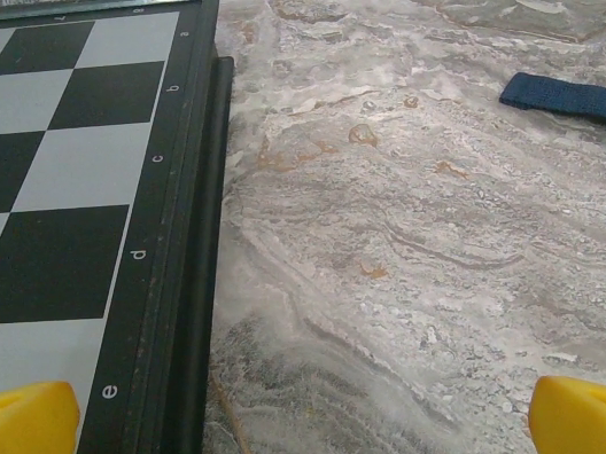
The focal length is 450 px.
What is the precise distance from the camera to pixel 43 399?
0.081 m

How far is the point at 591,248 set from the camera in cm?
17.0

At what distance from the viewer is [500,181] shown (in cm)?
19.2

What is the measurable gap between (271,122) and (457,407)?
0.494 feet

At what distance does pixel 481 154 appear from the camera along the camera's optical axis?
0.663ft

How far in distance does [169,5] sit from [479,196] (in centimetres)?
17.1

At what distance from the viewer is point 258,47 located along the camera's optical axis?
0.866 ft

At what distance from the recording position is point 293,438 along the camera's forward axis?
5.28 inches

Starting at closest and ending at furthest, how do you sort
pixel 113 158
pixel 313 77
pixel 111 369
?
1. pixel 111 369
2. pixel 113 158
3. pixel 313 77

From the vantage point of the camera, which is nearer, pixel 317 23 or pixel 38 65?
pixel 38 65

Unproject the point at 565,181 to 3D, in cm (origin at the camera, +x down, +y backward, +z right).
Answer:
(-1.9, -19.0, 10.9)

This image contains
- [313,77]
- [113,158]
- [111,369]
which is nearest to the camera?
[111,369]

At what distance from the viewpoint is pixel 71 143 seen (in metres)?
0.160

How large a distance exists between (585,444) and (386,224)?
113mm

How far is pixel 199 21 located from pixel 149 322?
15.1 centimetres

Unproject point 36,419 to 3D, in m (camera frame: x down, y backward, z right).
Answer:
(0.035, -0.078, -0.049)

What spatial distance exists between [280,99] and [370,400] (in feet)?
0.511

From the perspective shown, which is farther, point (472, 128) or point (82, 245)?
point (472, 128)

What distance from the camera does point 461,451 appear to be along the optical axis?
5.12 inches

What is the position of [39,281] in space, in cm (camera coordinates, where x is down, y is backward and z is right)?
(1.6, -12.6, -7.6)

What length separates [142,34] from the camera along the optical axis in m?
0.203

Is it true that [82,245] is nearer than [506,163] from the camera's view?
Yes
